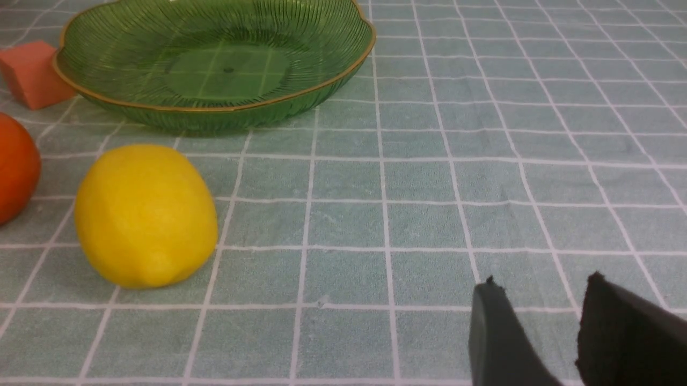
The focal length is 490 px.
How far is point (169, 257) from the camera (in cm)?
23.6
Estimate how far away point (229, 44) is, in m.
0.473
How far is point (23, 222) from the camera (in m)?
0.293
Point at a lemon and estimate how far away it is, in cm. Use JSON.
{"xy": [145, 214], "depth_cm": 23.1}
